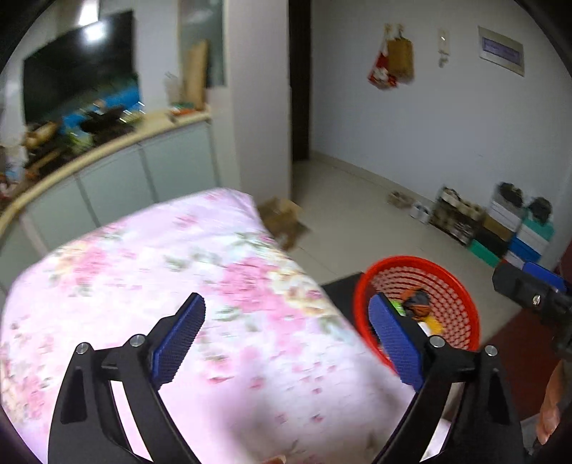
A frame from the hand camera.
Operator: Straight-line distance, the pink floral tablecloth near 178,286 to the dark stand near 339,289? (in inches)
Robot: 13.6
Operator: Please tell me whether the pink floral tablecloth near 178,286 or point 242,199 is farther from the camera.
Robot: point 242,199
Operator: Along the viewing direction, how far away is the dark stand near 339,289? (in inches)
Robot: 18.9
